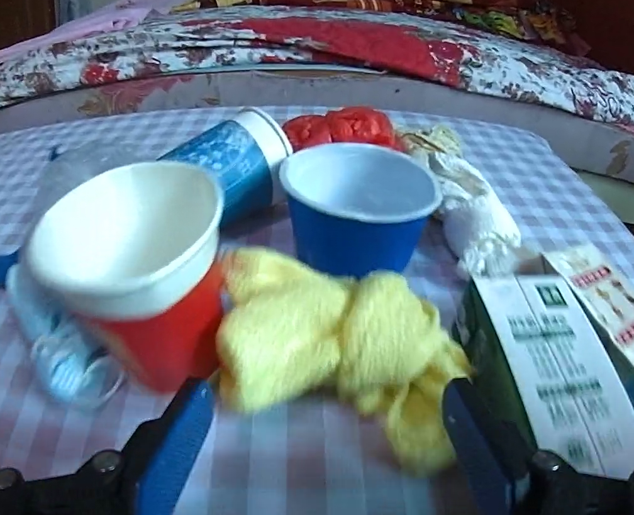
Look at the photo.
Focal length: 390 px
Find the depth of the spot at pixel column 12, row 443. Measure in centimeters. about 12.0 centimeters
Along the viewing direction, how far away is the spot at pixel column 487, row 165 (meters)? about 0.338 meters
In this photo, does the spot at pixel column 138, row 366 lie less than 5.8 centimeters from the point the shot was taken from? no
